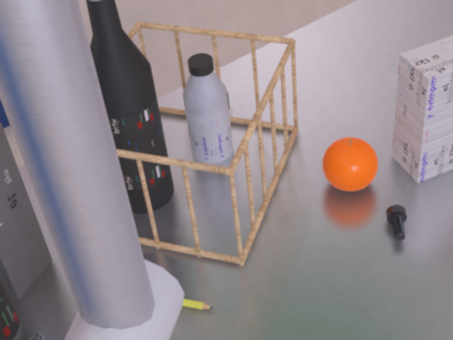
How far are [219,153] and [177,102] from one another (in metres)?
0.166

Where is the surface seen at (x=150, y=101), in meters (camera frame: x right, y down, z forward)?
(-0.085, -0.076, 0.852)

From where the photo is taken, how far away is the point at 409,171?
0.947 meters

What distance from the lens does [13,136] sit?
8.056 feet

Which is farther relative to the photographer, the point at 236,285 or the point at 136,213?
the point at 136,213

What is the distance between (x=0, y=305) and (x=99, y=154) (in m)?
0.357

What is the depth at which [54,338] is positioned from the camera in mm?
818

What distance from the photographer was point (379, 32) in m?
1.185

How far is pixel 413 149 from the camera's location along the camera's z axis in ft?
3.011

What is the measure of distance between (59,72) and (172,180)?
52.4 centimetres

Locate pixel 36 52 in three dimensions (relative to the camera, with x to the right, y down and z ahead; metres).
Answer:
(-0.106, -0.065, 0.426)

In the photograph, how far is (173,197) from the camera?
96.0cm

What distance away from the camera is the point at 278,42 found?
93.6 cm

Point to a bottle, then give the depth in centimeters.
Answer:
(207, 113), 92.3 centimeters

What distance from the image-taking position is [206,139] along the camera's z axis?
95.0 centimetres

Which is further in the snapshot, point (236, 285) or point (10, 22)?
point (236, 285)

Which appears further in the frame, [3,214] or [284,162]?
[284,162]

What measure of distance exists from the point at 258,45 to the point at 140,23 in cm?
174.8
